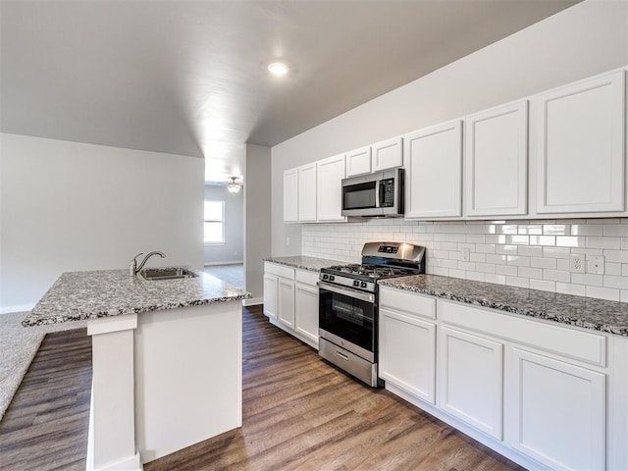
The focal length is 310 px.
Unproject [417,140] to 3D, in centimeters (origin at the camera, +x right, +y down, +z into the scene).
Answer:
(83, -76, 248)

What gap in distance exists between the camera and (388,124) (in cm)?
317

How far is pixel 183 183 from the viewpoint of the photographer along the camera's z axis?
5.92 m

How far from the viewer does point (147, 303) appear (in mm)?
1662

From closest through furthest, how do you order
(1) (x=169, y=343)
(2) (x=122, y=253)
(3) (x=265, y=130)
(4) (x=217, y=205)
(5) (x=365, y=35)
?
(1) (x=169, y=343) < (5) (x=365, y=35) < (3) (x=265, y=130) < (2) (x=122, y=253) < (4) (x=217, y=205)

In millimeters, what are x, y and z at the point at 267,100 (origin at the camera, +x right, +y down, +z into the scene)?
(-498, -1440, 3301)

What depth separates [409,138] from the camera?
255 centimetres

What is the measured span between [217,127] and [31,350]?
10.7 ft

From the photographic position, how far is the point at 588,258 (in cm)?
183

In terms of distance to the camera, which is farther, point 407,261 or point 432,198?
point 407,261

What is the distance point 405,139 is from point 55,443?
3194mm

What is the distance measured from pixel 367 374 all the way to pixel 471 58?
104 inches

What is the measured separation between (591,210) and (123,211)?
6070mm

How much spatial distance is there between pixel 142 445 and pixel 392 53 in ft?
10.2

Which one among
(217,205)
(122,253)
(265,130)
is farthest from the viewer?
(217,205)

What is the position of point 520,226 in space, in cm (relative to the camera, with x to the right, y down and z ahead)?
(142, -6, 213)

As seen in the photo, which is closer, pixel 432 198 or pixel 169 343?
pixel 169 343

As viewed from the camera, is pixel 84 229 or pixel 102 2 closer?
pixel 102 2

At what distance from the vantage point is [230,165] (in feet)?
22.1

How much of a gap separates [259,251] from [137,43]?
10.8 feet

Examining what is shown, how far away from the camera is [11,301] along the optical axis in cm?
462

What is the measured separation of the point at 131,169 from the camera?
543 cm

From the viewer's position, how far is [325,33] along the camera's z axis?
85.4 inches
